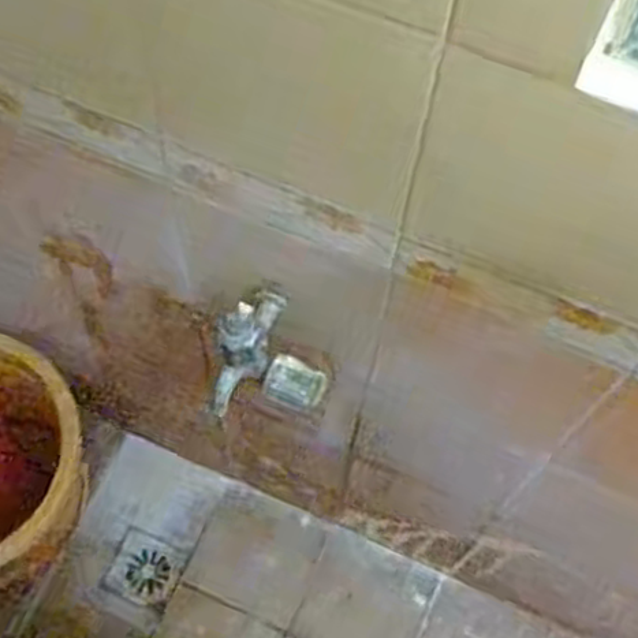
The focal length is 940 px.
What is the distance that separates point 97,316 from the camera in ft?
3.839

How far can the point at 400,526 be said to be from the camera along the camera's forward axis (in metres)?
1.467

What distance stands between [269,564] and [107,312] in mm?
562

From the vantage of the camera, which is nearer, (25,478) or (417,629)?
(25,478)

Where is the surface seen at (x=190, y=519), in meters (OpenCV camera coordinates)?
(-0.210, 0.328, 1.517)

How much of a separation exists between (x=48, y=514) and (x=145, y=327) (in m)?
0.302

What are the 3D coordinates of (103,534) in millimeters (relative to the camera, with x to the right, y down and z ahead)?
(-345, 345, 1478)

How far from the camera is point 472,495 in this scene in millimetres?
1440

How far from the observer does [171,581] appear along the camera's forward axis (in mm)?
1491

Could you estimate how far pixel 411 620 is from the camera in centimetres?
147.8

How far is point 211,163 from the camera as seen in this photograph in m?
1.071

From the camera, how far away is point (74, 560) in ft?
4.774

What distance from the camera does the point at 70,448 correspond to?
1.240m

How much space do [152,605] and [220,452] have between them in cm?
37.1

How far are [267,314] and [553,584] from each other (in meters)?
0.820

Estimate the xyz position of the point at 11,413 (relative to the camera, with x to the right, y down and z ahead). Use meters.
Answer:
(-0.414, 0.127, 1.252)

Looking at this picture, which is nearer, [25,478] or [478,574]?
[25,478]

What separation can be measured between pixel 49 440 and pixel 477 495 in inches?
25.28

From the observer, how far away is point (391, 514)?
1460 millimetres

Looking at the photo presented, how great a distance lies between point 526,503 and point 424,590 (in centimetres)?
22.2

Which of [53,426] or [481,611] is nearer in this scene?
[53,426]
